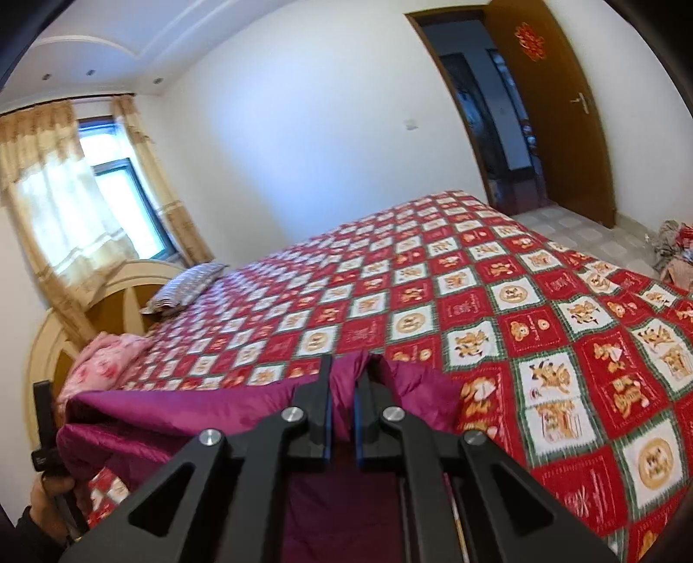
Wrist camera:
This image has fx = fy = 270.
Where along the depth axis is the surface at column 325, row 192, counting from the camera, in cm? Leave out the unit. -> 215
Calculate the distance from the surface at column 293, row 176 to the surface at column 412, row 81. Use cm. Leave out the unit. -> 133
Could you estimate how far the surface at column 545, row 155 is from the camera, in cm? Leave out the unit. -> 170
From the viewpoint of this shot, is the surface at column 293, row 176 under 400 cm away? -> yes
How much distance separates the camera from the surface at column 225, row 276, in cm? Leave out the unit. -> 169
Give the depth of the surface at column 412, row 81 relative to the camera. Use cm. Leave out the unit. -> 157
